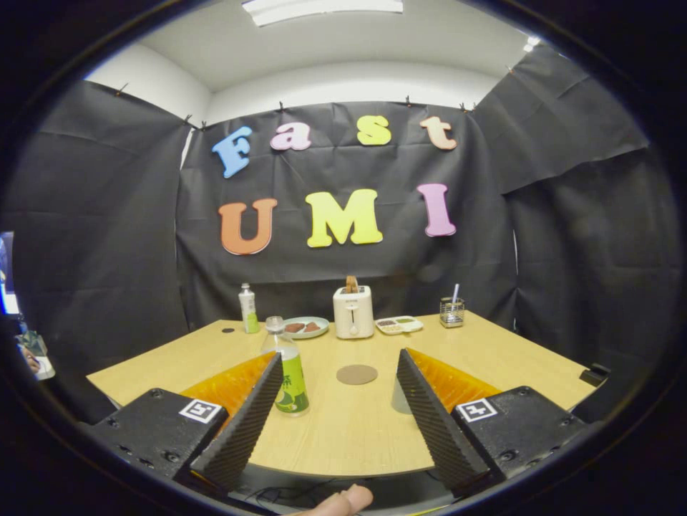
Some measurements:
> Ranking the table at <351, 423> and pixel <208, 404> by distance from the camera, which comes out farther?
It would be the table at <351, 423>.
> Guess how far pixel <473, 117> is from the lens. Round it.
Its depth is about 102 centimeters.
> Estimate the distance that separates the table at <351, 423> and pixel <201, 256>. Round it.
Looks like 108 centimeters.
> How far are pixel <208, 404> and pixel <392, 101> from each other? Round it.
Just about 165 centimeters.
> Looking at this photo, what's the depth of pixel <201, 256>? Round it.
101 centimeters.
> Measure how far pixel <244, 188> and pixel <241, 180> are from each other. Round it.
Just about 6 centimeters.
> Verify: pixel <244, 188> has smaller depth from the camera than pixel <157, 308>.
no
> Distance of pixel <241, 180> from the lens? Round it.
It's roughly 107 centimeters from the lens.
